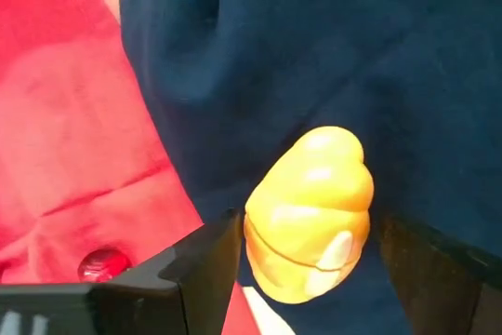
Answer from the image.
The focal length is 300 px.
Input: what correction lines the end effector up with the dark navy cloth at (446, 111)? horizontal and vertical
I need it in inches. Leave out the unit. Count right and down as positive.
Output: 2, -1
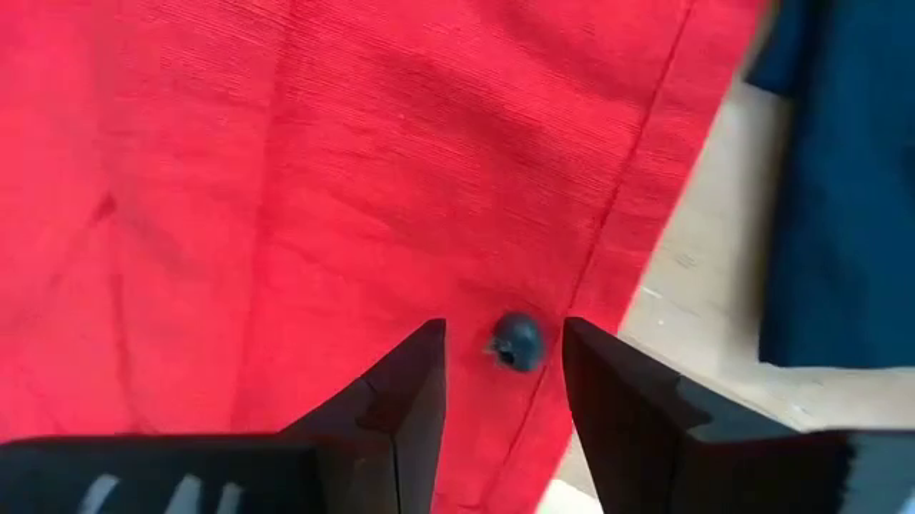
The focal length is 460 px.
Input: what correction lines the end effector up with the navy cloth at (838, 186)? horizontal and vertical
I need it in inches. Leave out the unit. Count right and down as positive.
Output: 3, -1
